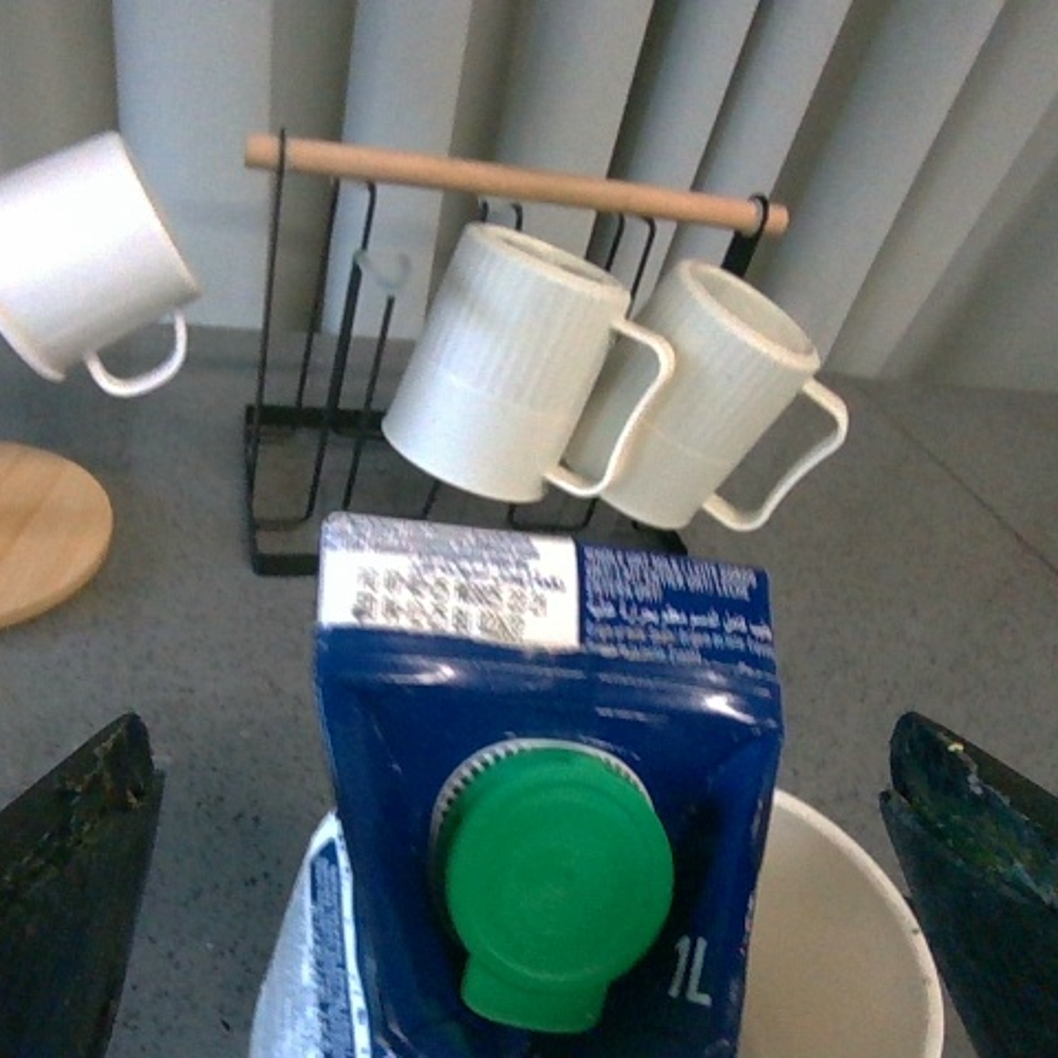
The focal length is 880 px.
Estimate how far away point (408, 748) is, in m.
0.11
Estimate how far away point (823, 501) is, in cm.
56.5
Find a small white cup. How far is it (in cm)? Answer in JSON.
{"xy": [746, 358], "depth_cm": 35.3}
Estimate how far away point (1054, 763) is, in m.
0.41
